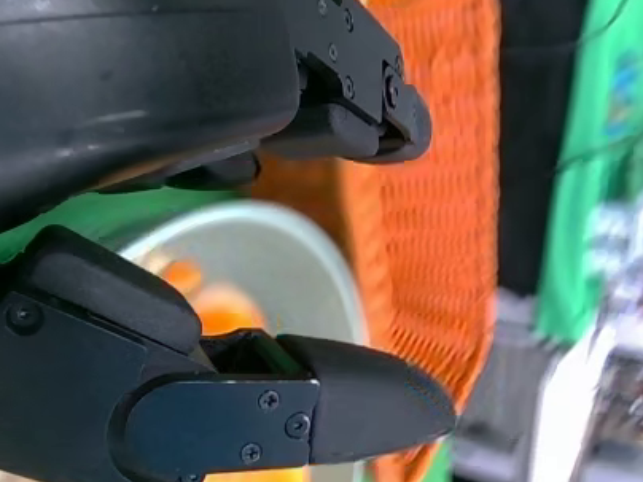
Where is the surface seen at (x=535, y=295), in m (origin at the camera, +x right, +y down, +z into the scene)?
(0.335, 0.085, 0.980)

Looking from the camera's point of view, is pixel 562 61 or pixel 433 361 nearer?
pixel 433 361

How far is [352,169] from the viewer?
0.833 ft

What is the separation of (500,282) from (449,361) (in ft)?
1.900

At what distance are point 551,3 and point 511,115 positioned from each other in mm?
149

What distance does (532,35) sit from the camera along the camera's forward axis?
82.3cm

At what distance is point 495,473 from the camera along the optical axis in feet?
4.005

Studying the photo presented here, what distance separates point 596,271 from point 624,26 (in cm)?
35.1

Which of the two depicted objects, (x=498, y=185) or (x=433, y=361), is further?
(x=498, y=185)

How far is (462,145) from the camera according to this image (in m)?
0.416

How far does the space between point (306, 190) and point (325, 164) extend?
0.024m

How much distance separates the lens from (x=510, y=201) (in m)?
0.936

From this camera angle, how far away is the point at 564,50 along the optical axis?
0.809 m

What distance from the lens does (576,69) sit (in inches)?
31.97

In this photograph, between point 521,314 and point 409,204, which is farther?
point 521,314

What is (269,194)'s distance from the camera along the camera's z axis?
1.005ft

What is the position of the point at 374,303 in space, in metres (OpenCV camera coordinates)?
(0.023, 0.028, 0.276)

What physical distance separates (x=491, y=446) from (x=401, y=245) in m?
0.974

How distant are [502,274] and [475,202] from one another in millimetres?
598

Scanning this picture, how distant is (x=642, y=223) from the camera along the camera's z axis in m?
0.929

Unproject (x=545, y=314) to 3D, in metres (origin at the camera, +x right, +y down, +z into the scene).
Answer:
(0.350, 0.115, 0.978)
